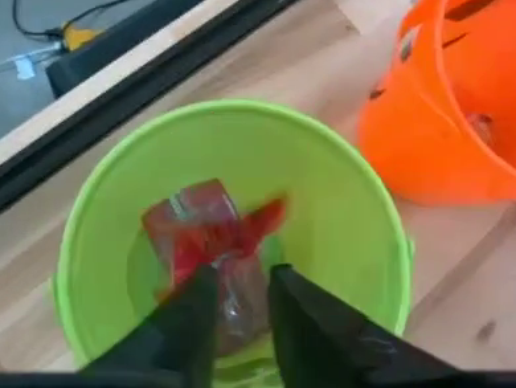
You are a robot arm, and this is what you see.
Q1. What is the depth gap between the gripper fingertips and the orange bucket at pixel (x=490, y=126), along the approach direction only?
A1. Around 223 mm.

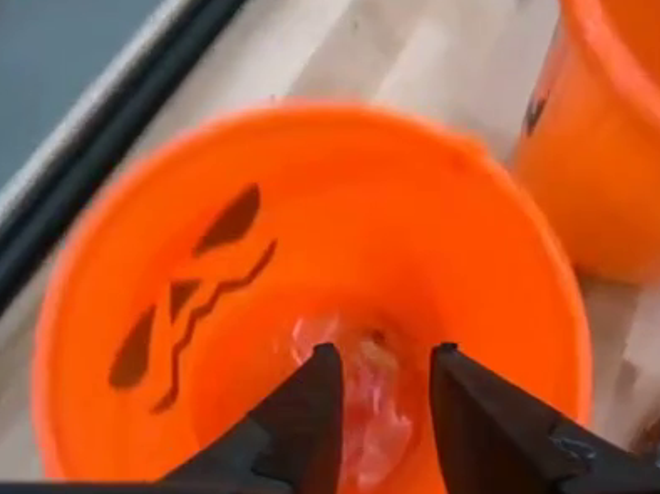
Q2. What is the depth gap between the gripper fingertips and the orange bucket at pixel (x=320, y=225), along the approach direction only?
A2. Around 120 mm.

